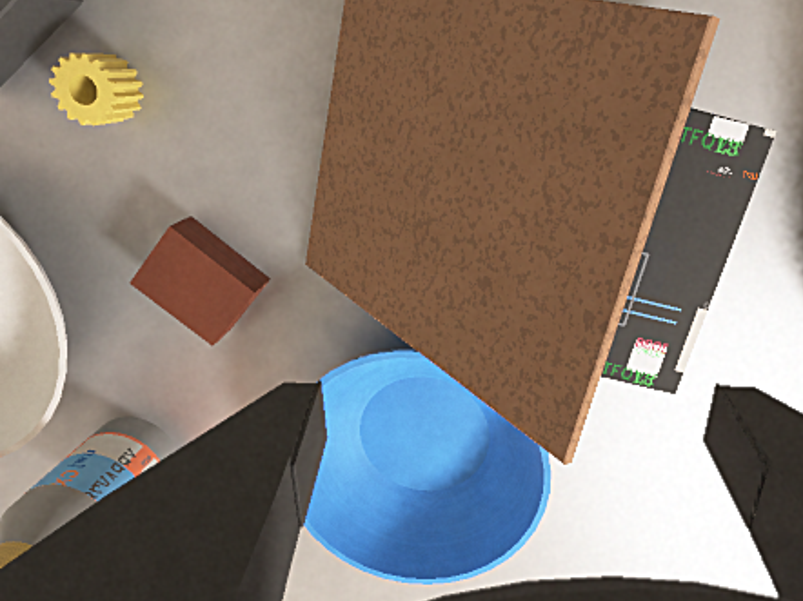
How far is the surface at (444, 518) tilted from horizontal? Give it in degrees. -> around 43 degrees
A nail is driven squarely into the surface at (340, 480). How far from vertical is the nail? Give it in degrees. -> around 47 degrees
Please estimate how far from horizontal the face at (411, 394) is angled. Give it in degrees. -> around 0 degrees
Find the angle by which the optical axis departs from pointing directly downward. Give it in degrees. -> around 23 degrees
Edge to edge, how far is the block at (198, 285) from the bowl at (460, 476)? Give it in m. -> around 0.05 m
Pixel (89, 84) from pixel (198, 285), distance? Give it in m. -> around 0.09 m
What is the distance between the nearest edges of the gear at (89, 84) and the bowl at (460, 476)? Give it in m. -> around 0.14 m
